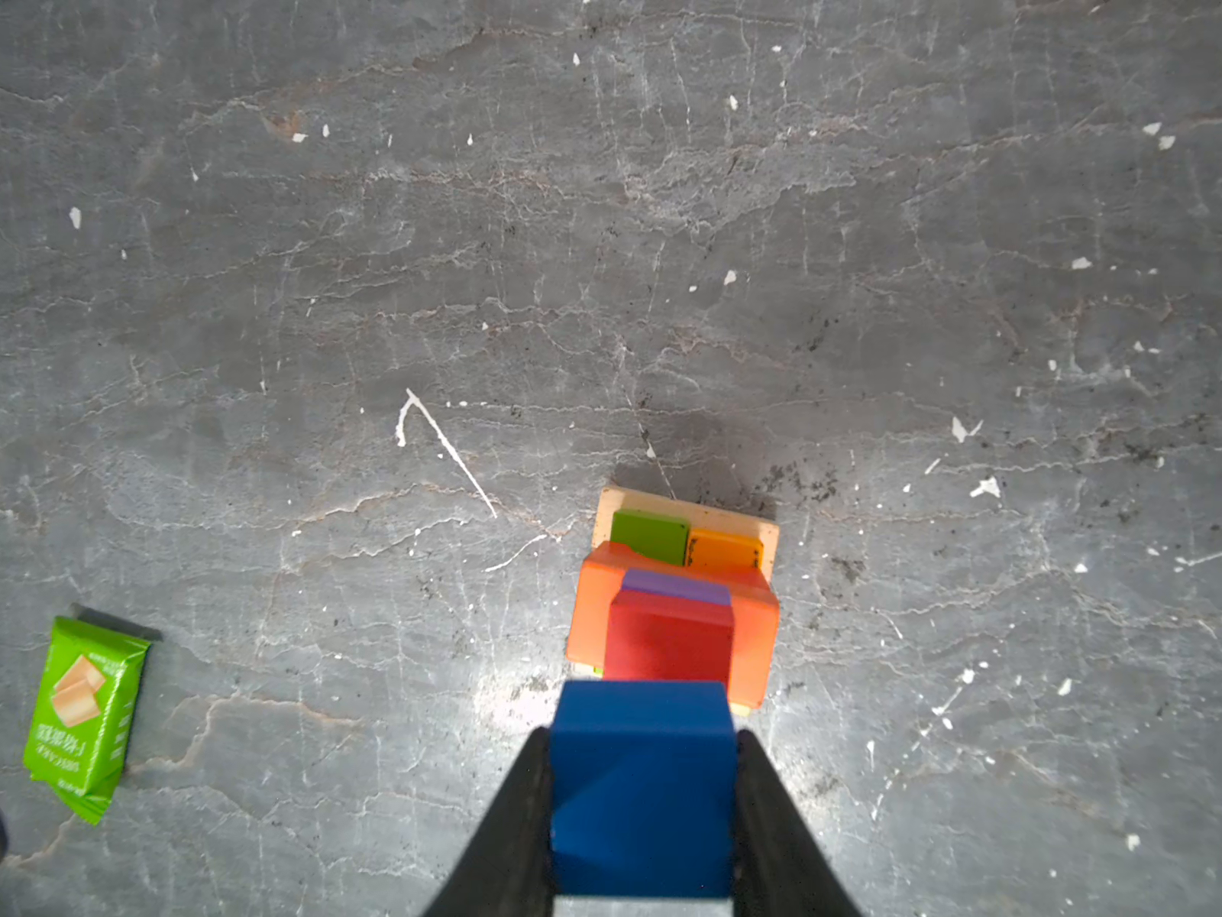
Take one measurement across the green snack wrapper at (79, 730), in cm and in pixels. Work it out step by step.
True span ≈ 8.5 cm
Edge pixels: (64, 801), (103, 628)
Apparent span = √((103 − 64)² + (801 − 628)²) = 177 px
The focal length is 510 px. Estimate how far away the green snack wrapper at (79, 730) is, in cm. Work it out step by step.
Distance = focal length × true span ÷ apparent span = 510 × 8.5 ÷ 177 = 24.5 cm
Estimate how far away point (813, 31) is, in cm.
21.5
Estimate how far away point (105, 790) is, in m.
0.253
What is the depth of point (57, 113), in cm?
26.4
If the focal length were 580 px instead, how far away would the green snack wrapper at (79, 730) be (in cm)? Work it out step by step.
Distance = focal length × true span ÷ apparent span = 580 × 8.5 ÷ 177 = 27.9 cm
